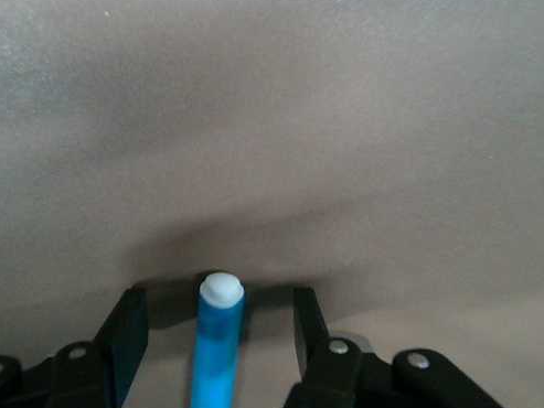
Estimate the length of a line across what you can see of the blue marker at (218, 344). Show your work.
Physical size ≈ 1.5 cm
Endpoints: (194, 342), (238, 346)
Apparent size = √((238 − 194)² + (346 − 342)²) = 44 px
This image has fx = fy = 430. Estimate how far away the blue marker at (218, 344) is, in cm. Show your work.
Distance from the camera = focal length × physical size ÷ apparent size = 430 × 1.5 ÷ 44 = 14.7 cm
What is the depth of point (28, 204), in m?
0.144
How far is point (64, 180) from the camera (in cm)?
14.1
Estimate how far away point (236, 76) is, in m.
0.131
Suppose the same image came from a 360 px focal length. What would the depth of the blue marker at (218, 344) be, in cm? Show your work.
Distance from the camera = focal length × physical size ÷ apparent size = 360 × 1.5 ÷ 44 = 12.3 cm
